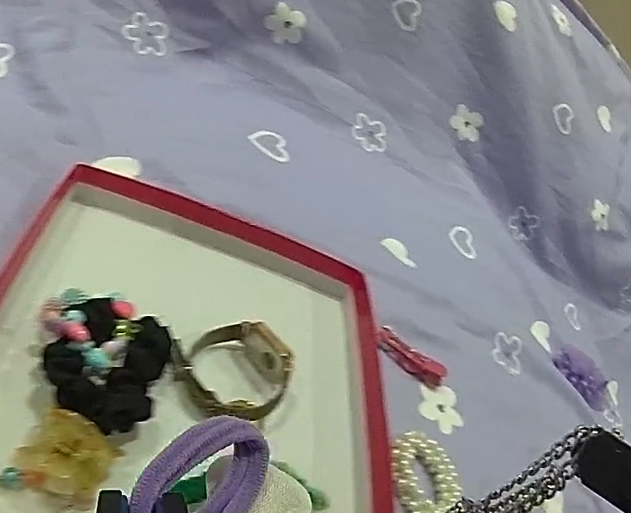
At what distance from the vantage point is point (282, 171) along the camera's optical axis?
0.460m

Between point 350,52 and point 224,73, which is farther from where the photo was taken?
point 350,52

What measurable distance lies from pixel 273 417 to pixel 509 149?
0.499 m

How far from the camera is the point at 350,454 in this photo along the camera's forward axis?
29.5 cm

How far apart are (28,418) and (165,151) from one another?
25.1 centimetres

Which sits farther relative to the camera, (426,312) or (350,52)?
(350,52)

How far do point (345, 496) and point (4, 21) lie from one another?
424 mm

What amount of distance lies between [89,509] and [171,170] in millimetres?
269

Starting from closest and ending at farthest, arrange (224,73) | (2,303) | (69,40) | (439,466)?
(2,303)
(439,466)
(69,40)
(224,73)

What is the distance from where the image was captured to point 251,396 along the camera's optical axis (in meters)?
0.291

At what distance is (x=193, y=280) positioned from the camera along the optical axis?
33.8 centimetres

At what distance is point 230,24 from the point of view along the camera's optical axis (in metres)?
0.485

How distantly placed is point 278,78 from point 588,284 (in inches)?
20.07

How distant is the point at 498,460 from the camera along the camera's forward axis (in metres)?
0.384

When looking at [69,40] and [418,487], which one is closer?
[418,487]

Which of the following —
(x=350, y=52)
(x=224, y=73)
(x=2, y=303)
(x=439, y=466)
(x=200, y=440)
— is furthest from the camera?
(x=350, y=52)

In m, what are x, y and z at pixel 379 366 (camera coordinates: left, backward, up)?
(-0.039, -0.323, -0.063)

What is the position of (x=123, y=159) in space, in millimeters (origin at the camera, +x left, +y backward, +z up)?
(136, -383, 74)

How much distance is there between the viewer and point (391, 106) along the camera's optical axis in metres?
0.594

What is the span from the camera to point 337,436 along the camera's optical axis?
0.991 ft

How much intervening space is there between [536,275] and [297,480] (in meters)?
0.525

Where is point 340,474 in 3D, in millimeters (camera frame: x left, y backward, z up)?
(-17, -281, -114)

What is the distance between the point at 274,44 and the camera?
51.5 centimetres
